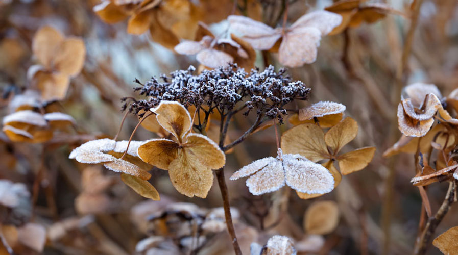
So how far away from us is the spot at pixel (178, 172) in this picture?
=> 19.8cm
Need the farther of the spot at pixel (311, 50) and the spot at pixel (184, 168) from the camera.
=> The spot at pixel (311, 50)
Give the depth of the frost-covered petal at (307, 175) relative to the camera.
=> 18.8cm
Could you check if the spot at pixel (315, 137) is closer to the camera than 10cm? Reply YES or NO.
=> NO
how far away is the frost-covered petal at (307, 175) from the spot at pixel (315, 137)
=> 2.9cm
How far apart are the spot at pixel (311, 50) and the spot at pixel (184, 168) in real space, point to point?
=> 7.9cm
